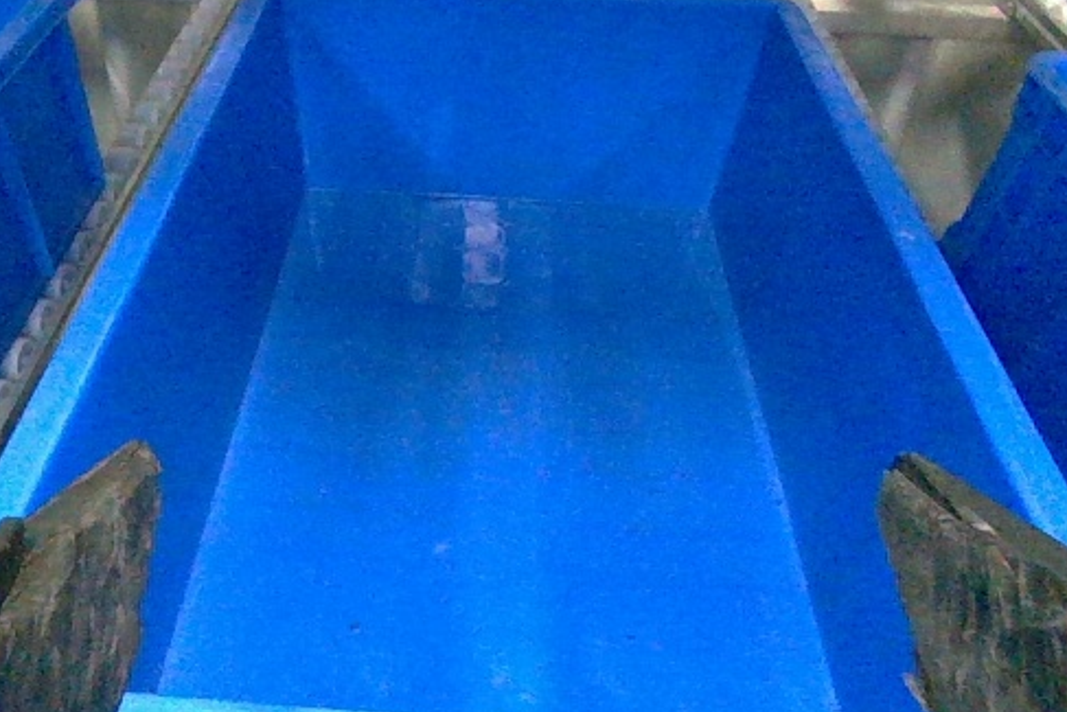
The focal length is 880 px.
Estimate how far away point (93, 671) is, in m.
0.09
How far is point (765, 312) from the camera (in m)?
0.55
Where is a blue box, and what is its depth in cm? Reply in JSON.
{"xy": [1039, 246], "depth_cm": 48.9}
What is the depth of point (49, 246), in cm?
55.8
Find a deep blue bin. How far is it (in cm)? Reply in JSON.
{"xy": [524, 318], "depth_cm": 59.7}
